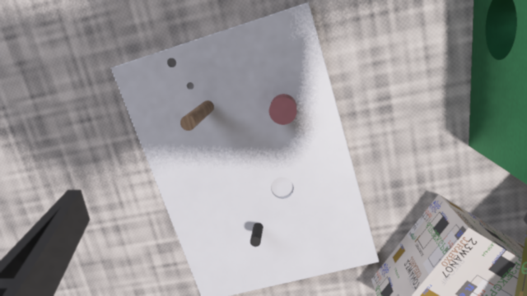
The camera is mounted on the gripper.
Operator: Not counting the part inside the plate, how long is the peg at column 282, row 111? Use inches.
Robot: about 0.6 inches
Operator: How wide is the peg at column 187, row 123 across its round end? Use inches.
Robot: about 0.3 inches
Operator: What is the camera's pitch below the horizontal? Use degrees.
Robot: about 74 deg
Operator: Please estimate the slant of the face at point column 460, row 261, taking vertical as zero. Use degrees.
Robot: about 90 deg
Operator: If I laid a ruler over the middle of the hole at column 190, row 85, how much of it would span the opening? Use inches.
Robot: about 0.2 inches
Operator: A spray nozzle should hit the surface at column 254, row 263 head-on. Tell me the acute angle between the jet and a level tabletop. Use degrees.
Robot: about 90 deg
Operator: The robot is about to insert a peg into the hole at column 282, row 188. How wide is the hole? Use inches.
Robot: about 0.6 inches
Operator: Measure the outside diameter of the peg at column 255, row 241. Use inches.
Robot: about 0.3 inches
